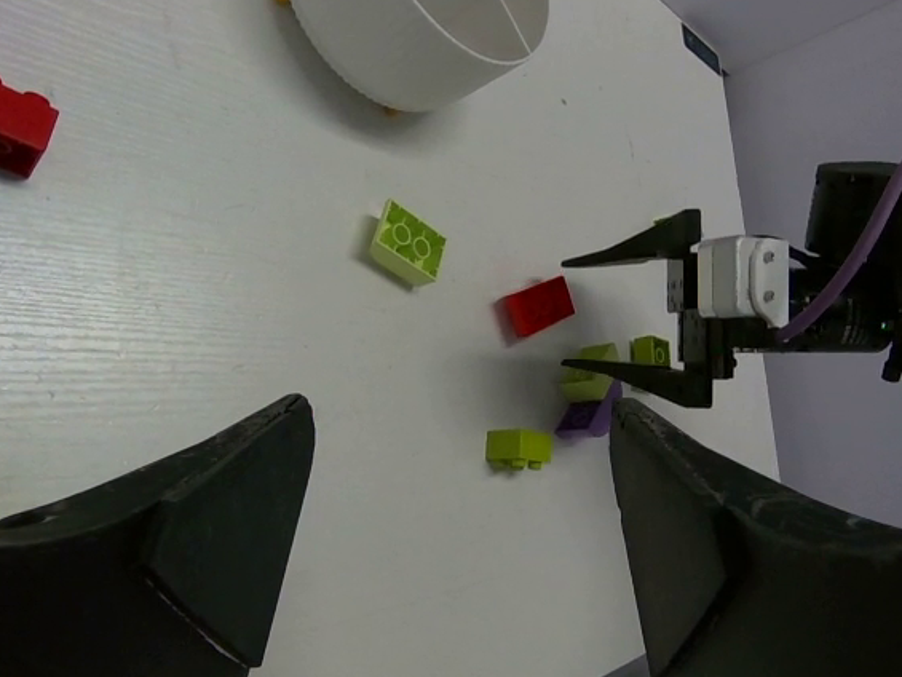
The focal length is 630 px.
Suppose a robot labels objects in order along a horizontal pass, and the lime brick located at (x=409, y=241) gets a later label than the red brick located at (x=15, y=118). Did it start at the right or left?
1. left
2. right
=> 1
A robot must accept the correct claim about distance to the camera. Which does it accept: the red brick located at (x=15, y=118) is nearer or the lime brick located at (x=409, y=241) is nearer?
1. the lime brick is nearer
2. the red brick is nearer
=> 2
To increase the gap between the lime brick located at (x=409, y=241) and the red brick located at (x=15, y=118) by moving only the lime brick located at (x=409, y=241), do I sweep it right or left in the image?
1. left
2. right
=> 2
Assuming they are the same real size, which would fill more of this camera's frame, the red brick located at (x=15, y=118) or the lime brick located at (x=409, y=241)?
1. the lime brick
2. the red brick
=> 2
